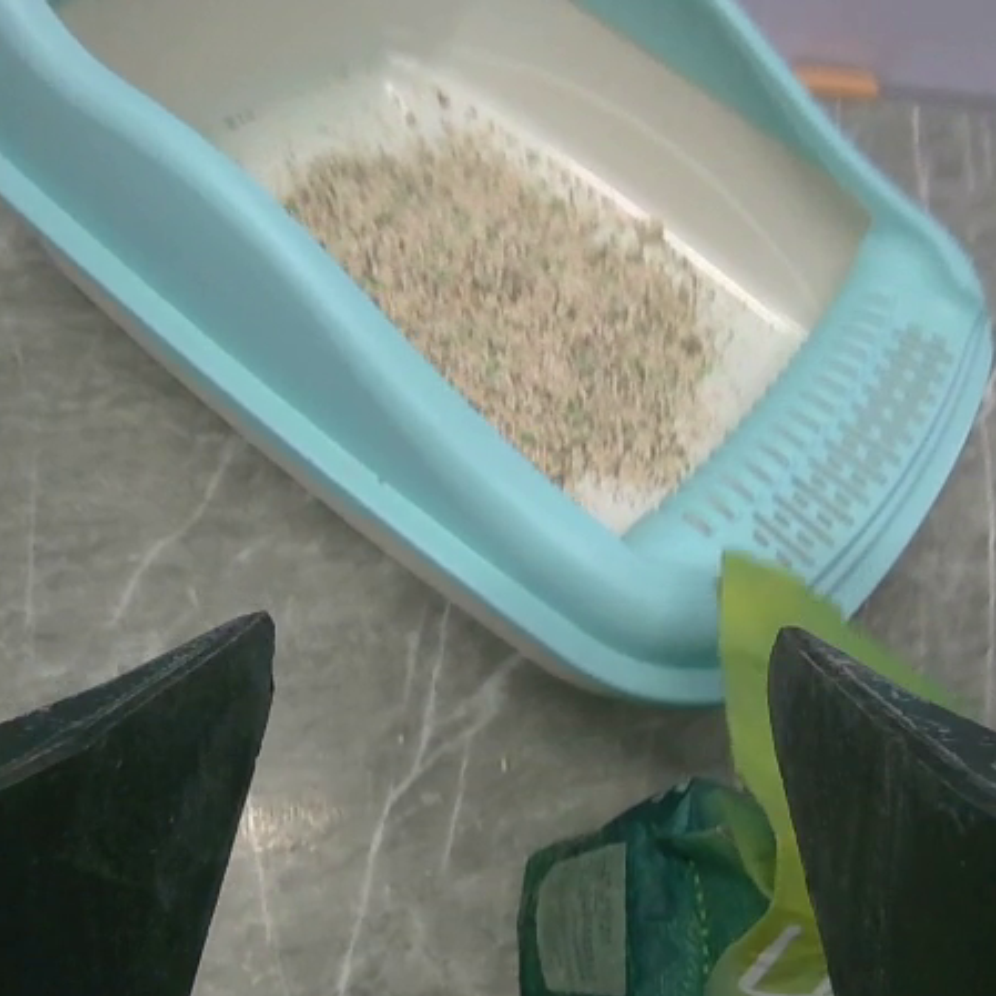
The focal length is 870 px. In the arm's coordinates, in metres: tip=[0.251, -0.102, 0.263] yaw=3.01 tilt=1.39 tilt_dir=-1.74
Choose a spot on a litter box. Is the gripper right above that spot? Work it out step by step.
Litter box: at (140, 127)
Spot straight below the gripper: (401, 856)
Offset right in the picture ≈ -0.126 m
Offset up in the picture ≈ 0.210 m
Picture right, in the arm's axes = (cos(yaw), sin(yaw)) = (cos(3.01), sin(3.01)) = (-0.991, 0.131)
Picture up, in the arm's axes = (-sin(yaw), cos(yaw)) = (-0.131, -0.991)
Move = offset right * picture right + offset up * picture up = -0.126 * (-0.991, 0.131) + 0.210 * (-0.131, -0.991) = (0.097, -0.225) m
Target = tip + move = (0.251, -0.102) + (0.097, -0.225) = (0.348, -0.327) m
Distance to move = sqrt(0.097^2 + (-0.225)^2) = 0.245 m
Lined up (within 0.02 m)? 0.245 >= 0.02, so no
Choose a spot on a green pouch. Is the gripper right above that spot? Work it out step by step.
Green pouch: at (668, 930)
Spot straight below the gripper: (401, 856)
Offset right in the picture ≈ 0.070 m
Offset up in the picture ≈ -0.035 m
Picture right, in the arm's axes = (cos(yaw), sin(yaw)) = (cos(3.01), sin(3.01)) = (-0.991, 0.131)
Picture up, in the arm's axes = (-sin(yaw), cos(yaw)) = (-0.131, -0.991)
Move = offset right * picture right + offset up * picture up = 0.070 * (-0.991, 0.131) + (-0.035) * (-0.131, -0.991) = (-0.065, 0.044) m
Target = tip + move = (0.251, -0.102) + (-0.065, 0.044) = (0.186, -0.058) m
Distance to move = sqrt((-0.065)^2 + 0.044^2) = 0.078 m
Lined up (within 0.02 m)? 0.078 >= 0.02, so no
